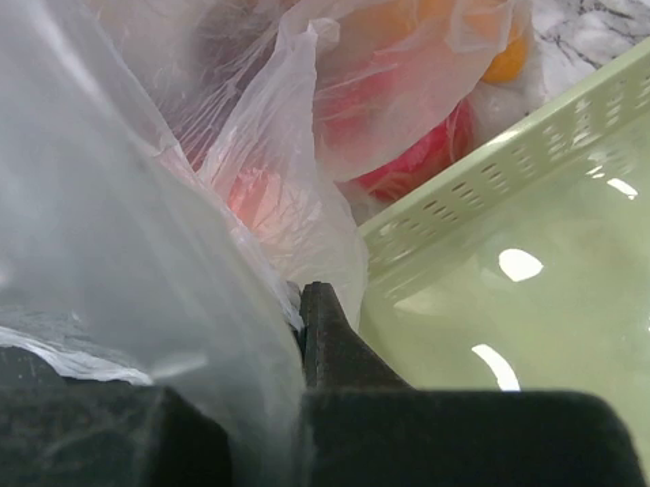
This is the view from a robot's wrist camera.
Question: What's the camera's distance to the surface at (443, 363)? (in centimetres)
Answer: ~30.2 cm

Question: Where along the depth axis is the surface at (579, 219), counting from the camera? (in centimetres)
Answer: ~27.5 cm

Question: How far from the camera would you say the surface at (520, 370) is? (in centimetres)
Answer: ~28.4 cm

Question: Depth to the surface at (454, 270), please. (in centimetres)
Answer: ~30.1 cm

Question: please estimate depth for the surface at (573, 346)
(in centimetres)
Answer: ~27.4 cm

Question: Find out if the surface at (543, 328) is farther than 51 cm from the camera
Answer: no

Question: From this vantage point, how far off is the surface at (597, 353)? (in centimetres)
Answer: ~26.9 cm

